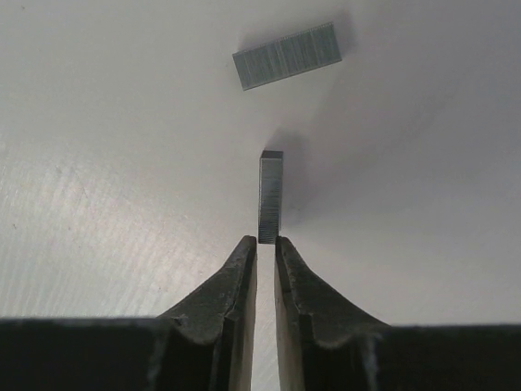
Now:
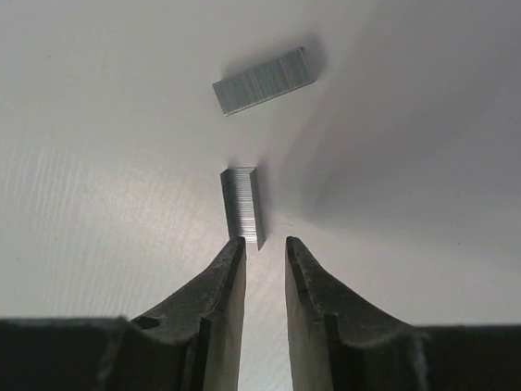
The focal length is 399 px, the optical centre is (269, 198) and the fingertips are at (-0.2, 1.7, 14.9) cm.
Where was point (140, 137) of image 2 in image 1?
[137, 110]
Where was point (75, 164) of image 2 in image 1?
[50, 138]
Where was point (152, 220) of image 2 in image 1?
[142, 206]
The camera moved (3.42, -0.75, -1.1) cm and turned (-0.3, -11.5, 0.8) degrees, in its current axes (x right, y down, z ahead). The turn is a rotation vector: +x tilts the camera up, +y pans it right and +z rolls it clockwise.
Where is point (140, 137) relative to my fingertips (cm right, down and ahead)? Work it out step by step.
In image 1: (137, 110)
Lens distortion: small
Without the rotation = (137, 110) rotated by (0.3, 11.5, -0.8) degrees = (220, 113)
Shift in x = 220 − 140 = 80 px
Pixels from centre = 220 − 269 = -49 px
Depth = (focal length × move right − pixels from centre × move ahead) / shift = (399 × 3.42 − (-49) × (-1.1)) / 80 = (1364.58 − 53.9) / 80 = 1310.68 / 80 = 16.4 cm
Right of the camera = (x − centre x) × depth / focal length = (140 − 269) × 16.4 / 399 = -5.3 cm
Down from the camera = (y − centre y) × depth / focal length = (137 − 198) × 16.4 / 399 = -2.5 cm
From the fingertips = (right, down, depth) − fingertips = (-5.3, -2.5, 16.4) − (-0.2, 1.7, 14.9) = (-5.1, -4.2, 1.5) cm
Would closing now pinch that exact spot? no
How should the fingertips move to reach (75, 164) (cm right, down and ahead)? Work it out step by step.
In image 1: (50, 138)
Lens distortion: small
Without the rotation = (50, 138) rotated by (0.3, 11.5, -0.8) degrees = (144, 143)
Shift in x = 144 − 75 = 69 px
Pixels from centre = 144 − 269 = -125 px
Depth = (focal length × move right − pixels from centre × move ahead) / shift = (399 × 3.42 − (-125) × (-1.1)) / 69 = (1364.58 − 137.5) / 69 = 1227.08 / 69 = 17.8 cm
Right of the camera = (x − centre x) × depth / focal length = (75 − 269) × 17.8 / 399 = -8.7 cm
Down from the camera = (y − centre y) × depth / focal length = (164 − 198) × 17.8 / 399 = -1.5 cm
From the fingertips = (right, down, depth) − fingertips = (-8.7, -1.5, 17.8) − (-0.2, 1.7, 14.9) = (-8.5, -3.2, 2.9) cm
Would closing now pinch that exact spot? no
